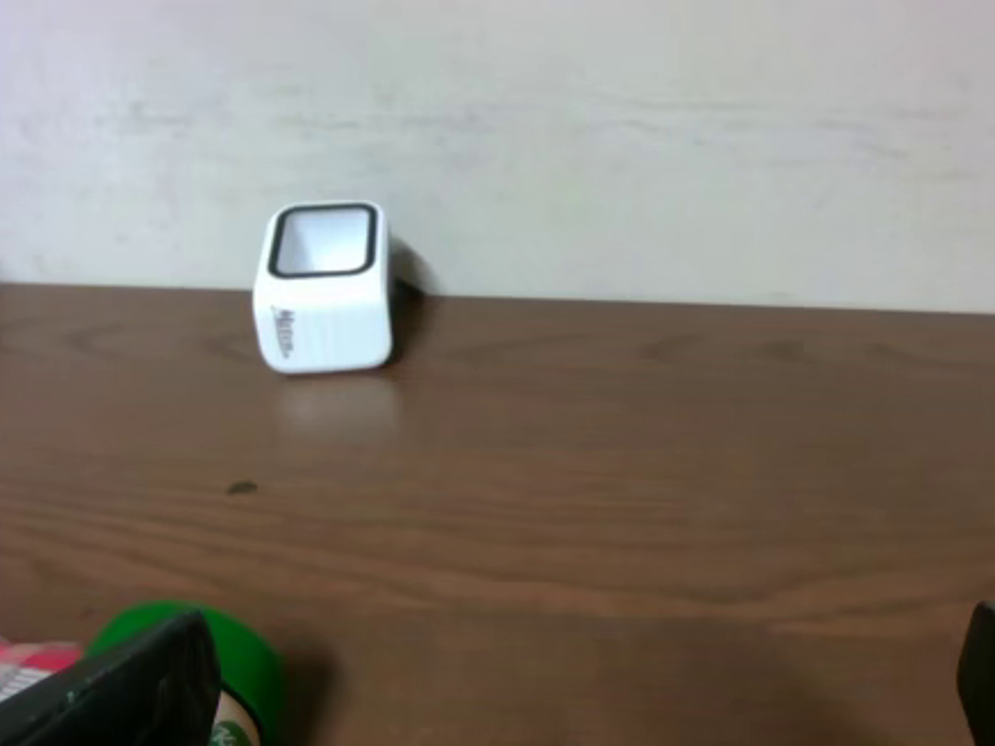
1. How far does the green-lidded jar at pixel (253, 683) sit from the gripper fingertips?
7.7 inches
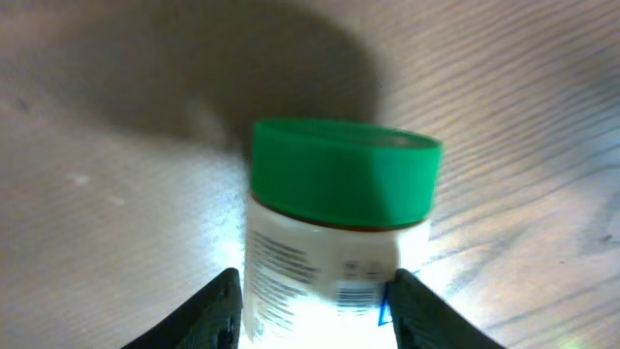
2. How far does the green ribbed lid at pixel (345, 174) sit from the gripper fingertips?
1.5 inches
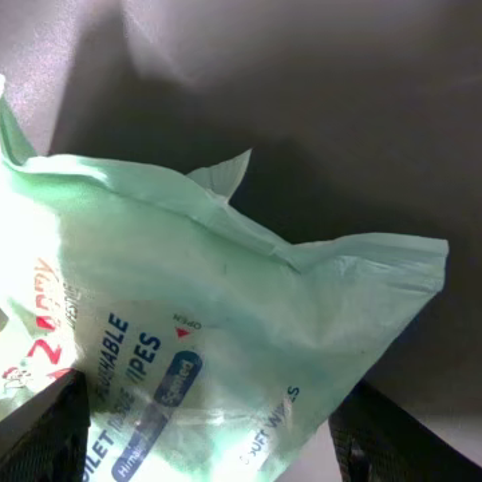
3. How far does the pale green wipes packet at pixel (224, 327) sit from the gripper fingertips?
1.2 inches
